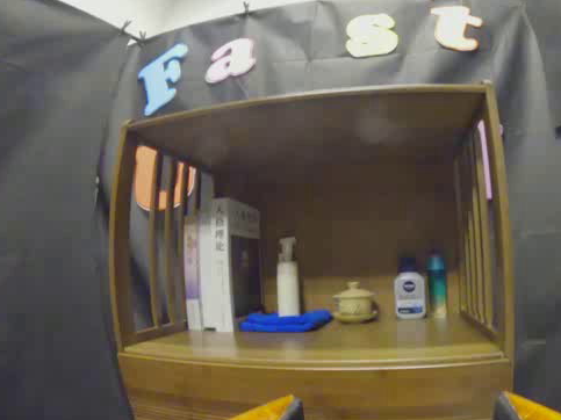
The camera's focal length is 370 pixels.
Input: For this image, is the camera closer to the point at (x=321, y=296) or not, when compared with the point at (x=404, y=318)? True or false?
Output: False
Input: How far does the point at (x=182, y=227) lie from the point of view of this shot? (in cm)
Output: About 72.1 cm
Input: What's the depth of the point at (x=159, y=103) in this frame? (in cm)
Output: About 147.3 cm
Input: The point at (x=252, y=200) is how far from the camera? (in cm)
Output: About 85.8 cm
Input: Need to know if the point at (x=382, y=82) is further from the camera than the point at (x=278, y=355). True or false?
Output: True
